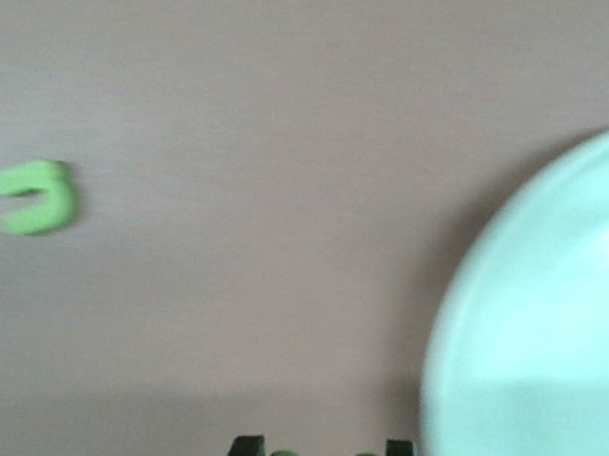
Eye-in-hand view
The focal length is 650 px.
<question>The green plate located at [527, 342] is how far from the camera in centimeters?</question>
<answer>21.9cm</answer>
